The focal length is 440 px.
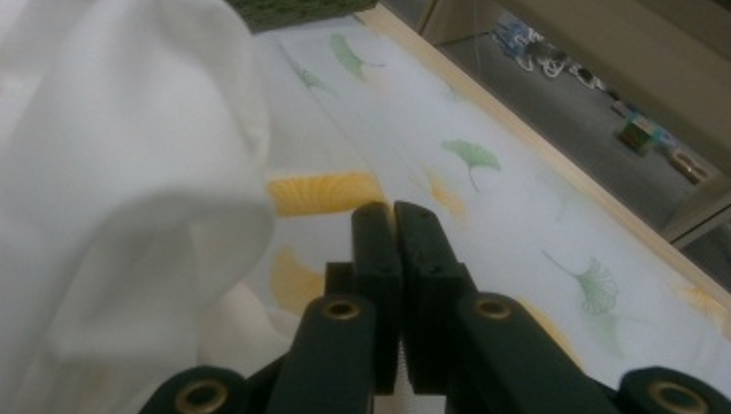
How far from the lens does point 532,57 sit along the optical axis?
2149mm

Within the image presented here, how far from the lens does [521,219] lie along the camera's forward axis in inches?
13.93

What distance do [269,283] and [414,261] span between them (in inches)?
7.04

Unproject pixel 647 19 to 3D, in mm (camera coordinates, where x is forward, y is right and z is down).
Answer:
(1336, 840, -561)

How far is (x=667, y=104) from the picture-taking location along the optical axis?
140.6cm

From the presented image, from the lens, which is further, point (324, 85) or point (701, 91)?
point (701, 91)

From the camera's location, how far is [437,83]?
0.434m

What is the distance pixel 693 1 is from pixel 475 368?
5.234 feet

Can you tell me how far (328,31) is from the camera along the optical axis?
42.9cm

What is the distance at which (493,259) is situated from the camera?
317 mm

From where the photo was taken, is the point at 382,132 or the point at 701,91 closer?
the point at 382,132

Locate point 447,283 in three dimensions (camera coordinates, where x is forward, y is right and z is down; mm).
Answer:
(75, 14, 13)

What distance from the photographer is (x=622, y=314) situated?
326 millimetres

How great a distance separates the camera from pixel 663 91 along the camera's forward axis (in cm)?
140.1

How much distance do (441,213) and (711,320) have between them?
0.773 ft

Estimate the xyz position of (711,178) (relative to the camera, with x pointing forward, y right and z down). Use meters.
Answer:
(1.640, 1.261, -0.103)

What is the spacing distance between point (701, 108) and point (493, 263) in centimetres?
143.8

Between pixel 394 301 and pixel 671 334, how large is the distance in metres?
0.343

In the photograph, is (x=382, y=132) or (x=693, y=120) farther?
(x=693, y=120)

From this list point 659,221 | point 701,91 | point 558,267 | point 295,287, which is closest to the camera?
point 295,287

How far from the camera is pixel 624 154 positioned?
6.597ft

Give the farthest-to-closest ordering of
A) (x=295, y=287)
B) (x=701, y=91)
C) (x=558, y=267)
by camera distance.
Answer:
1. (x=701, y=91)
2. (x=558, y=267)
3. (x=295, y=287)

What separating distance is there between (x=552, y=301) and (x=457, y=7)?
1.703m
